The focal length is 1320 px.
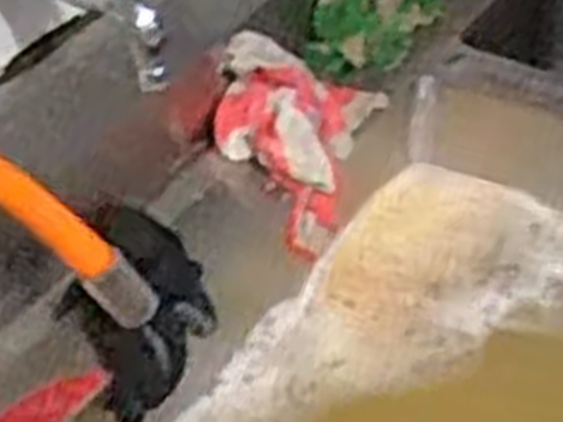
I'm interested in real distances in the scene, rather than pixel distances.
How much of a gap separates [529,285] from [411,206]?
122 mm

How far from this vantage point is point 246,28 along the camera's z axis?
0.936m

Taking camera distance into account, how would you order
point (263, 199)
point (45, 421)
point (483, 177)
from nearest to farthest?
point (45, 421)
point (263, 199)
point (483, 177)

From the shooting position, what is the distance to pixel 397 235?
103.9 cm

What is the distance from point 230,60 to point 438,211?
0.221 m

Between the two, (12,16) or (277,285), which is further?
(277,285)

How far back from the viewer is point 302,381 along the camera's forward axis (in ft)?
2.951

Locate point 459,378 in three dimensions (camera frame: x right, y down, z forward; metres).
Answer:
(0.120, 0.113, 0.902)

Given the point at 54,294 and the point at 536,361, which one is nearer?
the point at 54,294

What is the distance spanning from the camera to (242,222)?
2.999ft

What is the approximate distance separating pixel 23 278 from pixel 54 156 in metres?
0.083

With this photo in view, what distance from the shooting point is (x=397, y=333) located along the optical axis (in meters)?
0.931

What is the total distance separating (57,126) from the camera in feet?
2.618

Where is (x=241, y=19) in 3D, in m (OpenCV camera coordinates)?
(-0.029, -0.135, 0.934)

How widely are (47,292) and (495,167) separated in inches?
17.90

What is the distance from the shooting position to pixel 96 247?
69.8 centimetres

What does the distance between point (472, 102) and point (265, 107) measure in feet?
0.687

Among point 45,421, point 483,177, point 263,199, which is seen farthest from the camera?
point 483,177

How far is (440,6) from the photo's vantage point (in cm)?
111.3

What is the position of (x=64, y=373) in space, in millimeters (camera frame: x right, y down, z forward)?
(-128, 95, 779)

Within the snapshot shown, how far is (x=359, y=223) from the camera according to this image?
105.7 cm

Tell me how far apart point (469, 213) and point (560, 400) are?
203mm

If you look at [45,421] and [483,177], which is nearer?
[45,421]
